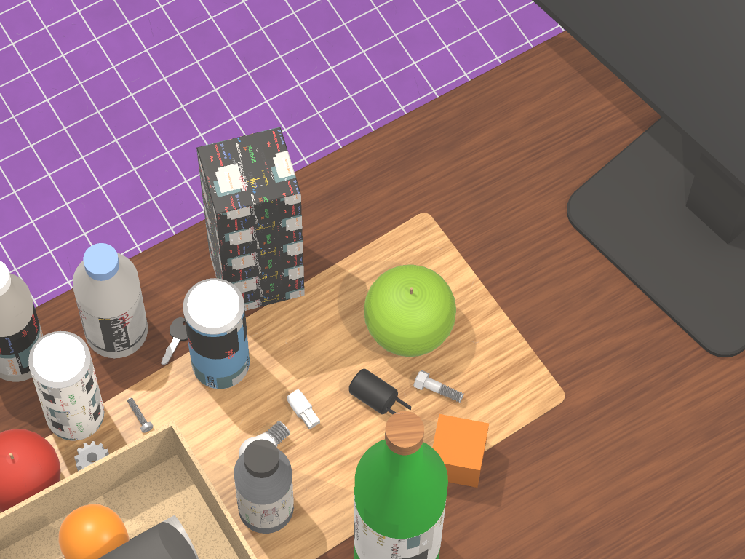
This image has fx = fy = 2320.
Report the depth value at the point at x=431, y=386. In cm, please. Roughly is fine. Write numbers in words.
Two hundred eleven centimetres.
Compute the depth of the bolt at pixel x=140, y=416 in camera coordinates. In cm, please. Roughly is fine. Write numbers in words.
Two hundred nine centimetres.
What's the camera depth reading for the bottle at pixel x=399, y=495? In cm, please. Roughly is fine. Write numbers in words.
One hundred eighty-four centimetres.
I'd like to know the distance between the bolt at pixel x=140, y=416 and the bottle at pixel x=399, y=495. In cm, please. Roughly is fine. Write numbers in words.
Thirty-four centimetres.
